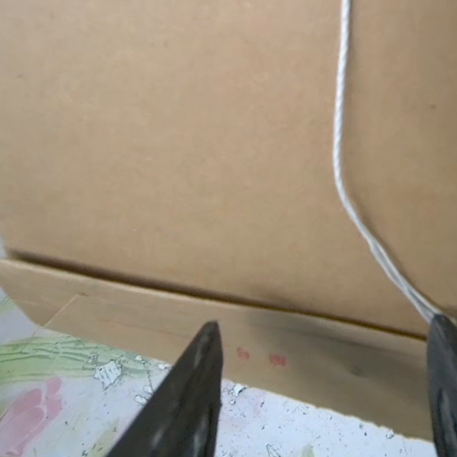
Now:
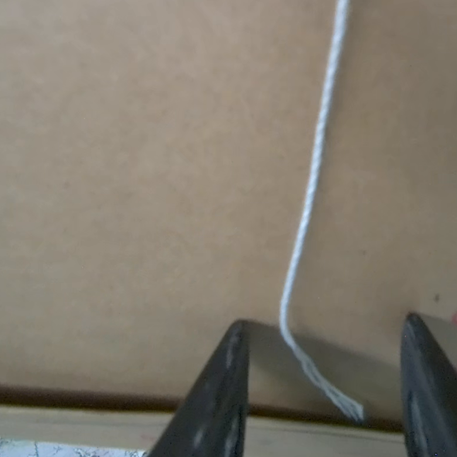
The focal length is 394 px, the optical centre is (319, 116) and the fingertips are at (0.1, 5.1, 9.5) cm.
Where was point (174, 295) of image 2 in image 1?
[255, 170]
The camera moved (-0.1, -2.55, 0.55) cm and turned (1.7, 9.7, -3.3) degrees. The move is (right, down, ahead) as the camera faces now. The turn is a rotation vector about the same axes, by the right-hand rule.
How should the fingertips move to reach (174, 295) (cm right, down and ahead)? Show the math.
Same point in image 1: (255, 170)
Lens distortion: small
With the camera's turn undone = (255, 170) rotated by (-1.7, -9.7, 3.3) degrees = (180, 179)
Shift in y = 179 - 295 = -116 px
Pixels from centre = 179 - 116 = 63 px
Depth = (focal length * move down - pixels from centre * move ahead) / shift = (394 * (-2.55) - 63 * 0.55) / (-116) = (-1004.7 - 34.65) / (-116) = -1039.35 / (-116) = 9.0 cm
Right of the camera ~ -3.3 cm
Down from the camera ~ 3.9 cm
Offset = (right, down, depth) - fingertips = (-3.3, 3.9, 9.0) - (0.1, 5.1, 9.5) = (-3.4, -1.2, -0.5) cm
Between the fingers? maybe
